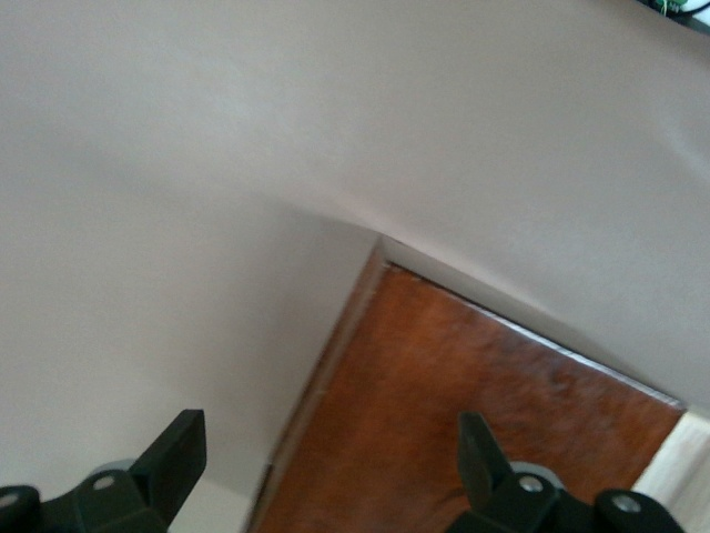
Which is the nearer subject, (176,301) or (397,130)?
(397,130)

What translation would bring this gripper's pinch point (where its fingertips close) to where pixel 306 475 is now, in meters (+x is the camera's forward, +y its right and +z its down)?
(0.177, -0.031, 0.101)

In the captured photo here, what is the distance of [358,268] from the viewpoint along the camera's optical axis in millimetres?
526

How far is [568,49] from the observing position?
1.557ft

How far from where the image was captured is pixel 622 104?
0.484 metres

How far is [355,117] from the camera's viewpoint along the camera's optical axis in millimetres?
495

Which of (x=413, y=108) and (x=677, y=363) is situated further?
(x=677, y=363)

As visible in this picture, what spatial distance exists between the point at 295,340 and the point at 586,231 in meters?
0.378

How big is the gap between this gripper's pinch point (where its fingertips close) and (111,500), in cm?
8.2

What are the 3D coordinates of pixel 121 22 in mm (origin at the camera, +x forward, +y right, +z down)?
(484, -269, -282)

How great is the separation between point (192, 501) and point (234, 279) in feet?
1.061

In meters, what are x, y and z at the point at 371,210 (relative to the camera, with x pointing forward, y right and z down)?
(0.513, 0.015, -0.072)

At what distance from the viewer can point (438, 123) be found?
1.618 ft

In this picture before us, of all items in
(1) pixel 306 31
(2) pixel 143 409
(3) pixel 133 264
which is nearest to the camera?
(1) pixel 306 31

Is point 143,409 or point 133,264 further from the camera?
point 143,409

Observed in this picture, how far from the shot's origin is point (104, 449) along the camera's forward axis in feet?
1.906

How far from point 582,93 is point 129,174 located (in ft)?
1.764

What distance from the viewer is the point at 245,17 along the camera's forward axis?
1.572 ft

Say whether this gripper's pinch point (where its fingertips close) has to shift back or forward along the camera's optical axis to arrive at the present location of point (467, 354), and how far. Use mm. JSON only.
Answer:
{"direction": "forward", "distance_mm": 155}

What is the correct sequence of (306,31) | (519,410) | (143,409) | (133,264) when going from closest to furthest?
(519,410)
(306,31)
(133,264)
(143,409)

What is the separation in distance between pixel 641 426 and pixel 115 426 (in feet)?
1.982

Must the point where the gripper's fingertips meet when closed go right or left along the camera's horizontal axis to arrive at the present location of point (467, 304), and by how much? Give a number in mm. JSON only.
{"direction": "right", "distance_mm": 90}

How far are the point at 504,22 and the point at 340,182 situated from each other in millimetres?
253

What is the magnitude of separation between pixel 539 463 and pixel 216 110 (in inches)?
19.06

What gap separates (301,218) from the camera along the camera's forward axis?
20.36 inches

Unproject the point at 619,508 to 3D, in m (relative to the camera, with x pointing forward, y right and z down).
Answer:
(0.095, 0.058, 0.053)

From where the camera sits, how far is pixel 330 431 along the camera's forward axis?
334 mm
